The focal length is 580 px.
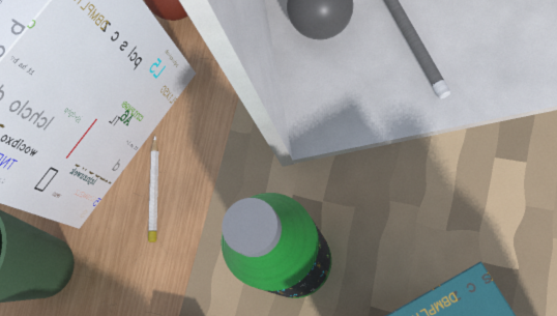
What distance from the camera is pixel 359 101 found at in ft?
1.613

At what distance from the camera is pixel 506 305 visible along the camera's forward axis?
280 mm

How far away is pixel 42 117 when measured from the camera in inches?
15.65

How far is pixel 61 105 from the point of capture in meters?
0.406

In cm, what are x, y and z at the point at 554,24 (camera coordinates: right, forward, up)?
(23.4, 48.1, 11.3)

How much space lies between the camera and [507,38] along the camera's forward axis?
0.485 m

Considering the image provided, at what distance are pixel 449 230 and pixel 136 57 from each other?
280 mm

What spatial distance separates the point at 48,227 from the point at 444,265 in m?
0.339

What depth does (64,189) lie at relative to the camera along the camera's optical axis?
464 millimetres

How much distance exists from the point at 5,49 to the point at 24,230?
0.490ft

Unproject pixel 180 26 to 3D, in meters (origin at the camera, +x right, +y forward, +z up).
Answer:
(-0.093, 0.555, 0.125)

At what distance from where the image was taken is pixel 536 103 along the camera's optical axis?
18.33 inches

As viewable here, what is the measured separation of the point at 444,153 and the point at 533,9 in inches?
5.83

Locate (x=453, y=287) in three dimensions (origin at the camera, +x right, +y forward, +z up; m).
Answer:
(0.087, 0.287, -0.064)

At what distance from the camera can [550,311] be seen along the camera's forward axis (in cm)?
43.2

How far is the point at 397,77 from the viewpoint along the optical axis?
492 mm
